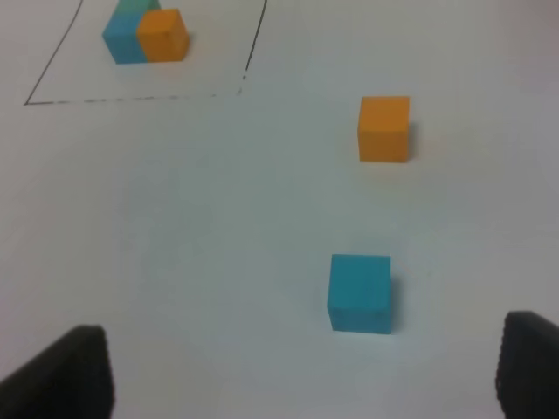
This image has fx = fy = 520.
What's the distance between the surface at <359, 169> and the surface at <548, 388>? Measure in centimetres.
Estimated: 37.6 cm.

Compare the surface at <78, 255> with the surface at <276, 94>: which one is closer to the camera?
It looks like the surface at <78, 255> is nearer.

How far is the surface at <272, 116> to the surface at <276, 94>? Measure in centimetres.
Straight line: 3.3 cm.

